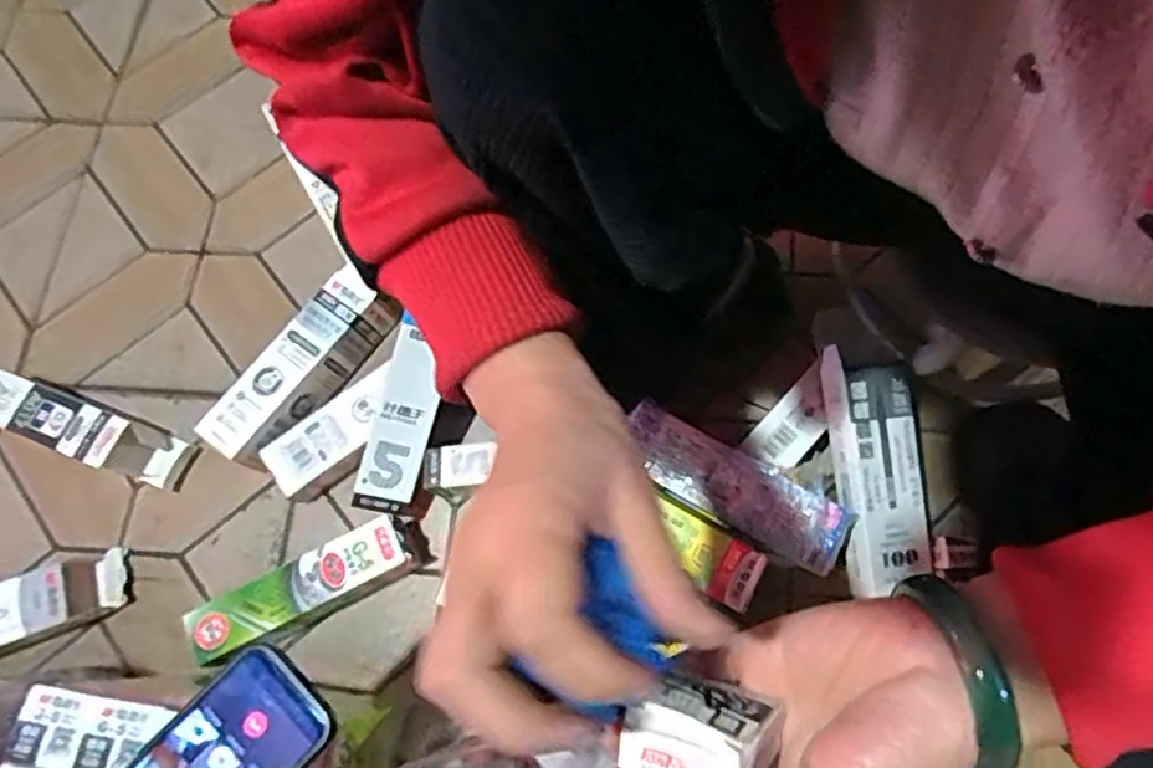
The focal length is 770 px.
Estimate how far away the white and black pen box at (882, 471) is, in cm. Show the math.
Endpoints: (833, 344), (868, 597)
Real size ≈ 21.0 cm
Size in the image = √((868 - 833)² + (597 - 344)²) = 255 px
Distance = focal length · real size / size in the image = 770 · 21.0 / 255 = 63.4 cm
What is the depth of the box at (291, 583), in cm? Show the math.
Endpoints: (190, 646), (422, 533)
Real size ≈ 21.5 cm
Size in the image = √((422 - 190)² + (646 - 533)²) = 258 px
Distance = focal length · real size / size in the image = 770 · 21.5 / 258 = 64.2 cm
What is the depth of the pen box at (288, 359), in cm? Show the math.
Endpoints: (375, 291), (224, 457)
Real size ≈ 20.4 cm
Size in the image = √((375 - 224)² + (457 - 291)²) = 224 px
Distance = focal length · real size / size in the image = 770 · 20.4 / 224 = 70.1 cm
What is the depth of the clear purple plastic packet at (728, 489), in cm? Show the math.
Endpoints: (629, 424), (841, 550)
Real size ≈ 19.6 cm
Size in the image = √((841 - 629)² + (550 - 424)²) = 247 px
Distance = focal length · real size / size in the image = 770 · 19.6 / 247 = 61.1 cm
